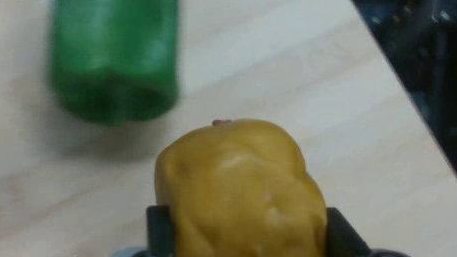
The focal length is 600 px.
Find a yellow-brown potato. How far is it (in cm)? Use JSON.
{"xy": [247, 223], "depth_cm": 16.1}
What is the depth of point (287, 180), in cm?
16.9
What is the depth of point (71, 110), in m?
0.302
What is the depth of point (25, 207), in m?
0.319
